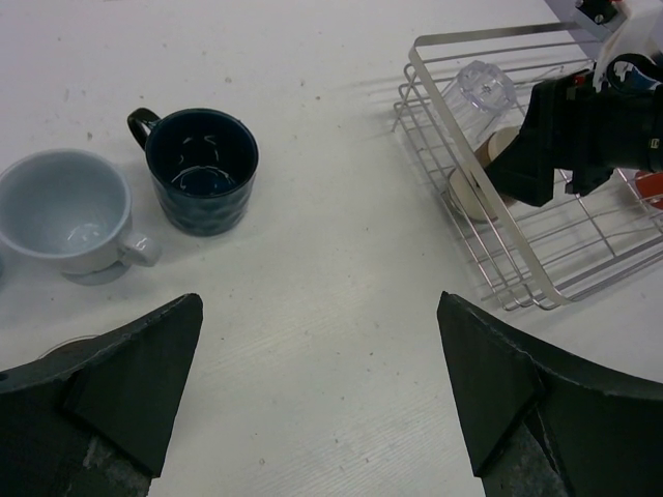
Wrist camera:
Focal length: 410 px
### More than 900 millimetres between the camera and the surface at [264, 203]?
No.

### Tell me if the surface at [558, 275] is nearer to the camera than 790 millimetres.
Yes.

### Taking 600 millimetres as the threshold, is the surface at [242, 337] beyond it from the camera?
No.

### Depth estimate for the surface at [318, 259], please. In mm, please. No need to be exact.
416

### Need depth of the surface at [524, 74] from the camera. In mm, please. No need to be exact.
628

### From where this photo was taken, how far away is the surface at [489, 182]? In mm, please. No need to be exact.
369

